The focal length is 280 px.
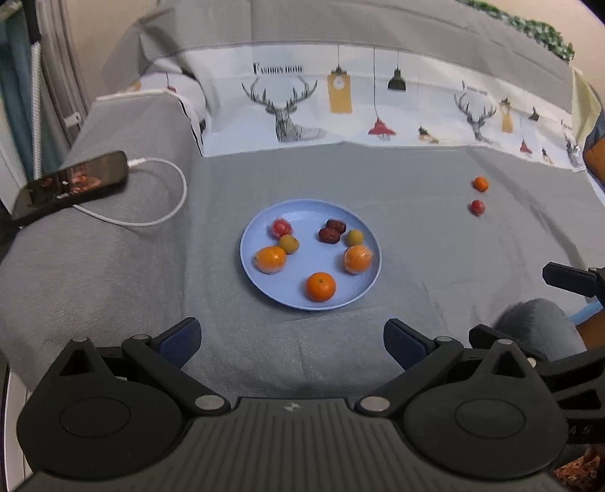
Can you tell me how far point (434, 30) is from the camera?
534mm

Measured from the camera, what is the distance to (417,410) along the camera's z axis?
55 mm

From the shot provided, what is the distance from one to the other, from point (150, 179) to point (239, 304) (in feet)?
0.645

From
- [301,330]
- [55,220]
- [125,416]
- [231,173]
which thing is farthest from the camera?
[231,173]

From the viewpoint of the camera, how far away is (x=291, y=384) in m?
0.300

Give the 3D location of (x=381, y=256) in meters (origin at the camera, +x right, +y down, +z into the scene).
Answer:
(0.132, 0.006, 0.416)

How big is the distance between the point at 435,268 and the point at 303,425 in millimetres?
413

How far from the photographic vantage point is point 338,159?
0.580 metres

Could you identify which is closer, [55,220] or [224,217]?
[55,220]

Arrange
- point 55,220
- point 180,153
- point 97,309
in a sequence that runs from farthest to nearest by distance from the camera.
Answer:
point 180,153
point 55,220
point 97,309

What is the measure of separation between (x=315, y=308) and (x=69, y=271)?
277 millimetres

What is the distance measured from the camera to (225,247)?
41.7 cm

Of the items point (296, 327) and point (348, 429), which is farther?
point (296, 327)

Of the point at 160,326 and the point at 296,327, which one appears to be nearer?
the point at 160,326

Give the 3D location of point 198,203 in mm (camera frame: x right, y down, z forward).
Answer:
(-171, -87, 471)

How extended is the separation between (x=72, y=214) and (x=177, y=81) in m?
0.426

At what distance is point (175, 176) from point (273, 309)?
0.229 meters

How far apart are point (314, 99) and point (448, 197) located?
40.4 centimetres

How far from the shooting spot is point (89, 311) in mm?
190

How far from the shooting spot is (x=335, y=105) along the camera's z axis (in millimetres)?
649

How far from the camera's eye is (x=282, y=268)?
384 mm

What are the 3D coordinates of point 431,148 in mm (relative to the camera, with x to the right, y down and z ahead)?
(355, -270, 638)

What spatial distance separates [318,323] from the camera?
0.345 meters
